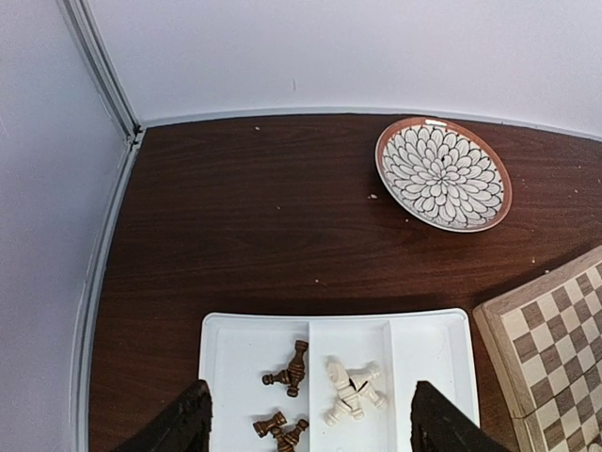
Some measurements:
The off-center distance of the white tray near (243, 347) from the gripper centerline is 3 in left.
